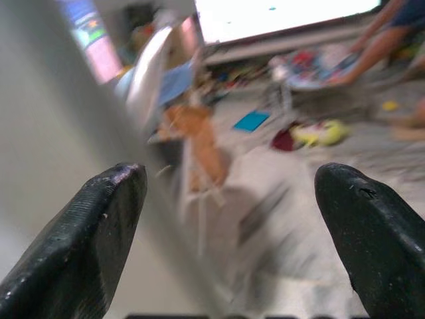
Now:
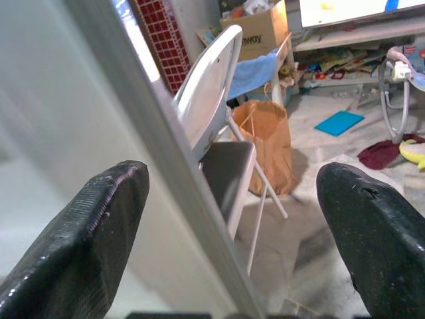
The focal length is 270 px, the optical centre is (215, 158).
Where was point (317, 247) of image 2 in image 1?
[254, 223]
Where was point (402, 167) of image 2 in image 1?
[303, 148]
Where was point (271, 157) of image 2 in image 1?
[202, 153]
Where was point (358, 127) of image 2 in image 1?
[267, 123]
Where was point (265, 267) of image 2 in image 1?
[213, 250]
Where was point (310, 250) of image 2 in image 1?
[249, 226]
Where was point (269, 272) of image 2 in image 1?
[218, 254]
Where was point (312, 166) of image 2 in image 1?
[236, 159]
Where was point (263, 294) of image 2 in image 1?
[217, 273]
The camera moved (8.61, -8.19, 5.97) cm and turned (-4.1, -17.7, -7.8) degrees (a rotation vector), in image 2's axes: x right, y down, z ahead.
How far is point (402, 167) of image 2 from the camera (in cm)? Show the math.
Match in image 1: (303, 148)
Lens distortion: small
Corrected for the turn = (303, 148) rotated by (4.1, 17.7, 7.8) degrees = (412, 146)
Parallax in y = 146 - 167 = -21 px
Pixels from centre = 146 - 158 = -12 px
Depth = (focal length · move down - pixels from centre · move ahead) / parallax = (270 · (-8.19) - (-12) · 5.97) / (-21) = (-2211.3 - (-71.64)) / (-21) = -2139.66 / (-21) = 101.9 cm
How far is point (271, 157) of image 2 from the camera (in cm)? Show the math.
Match in image 1: (202, 153)
Lens distortion: small
Corrected for the turn = (202, 153) rotated by (4.1, 17.7, 7.8) degrees = (289, 137)
Parallax in y = 137 - 157 = -20 px
Pixels from centre = 137 - 158 = -21 px
Depth = (focal length · move down - pixels from centre · move ahead) / parallax = (270 · (-8.19) - (-21) · 5.97) / (-20) = (-2211.3 - (-125.37)) / (-20) = -2085.93 / (-20) = 104.3 cm
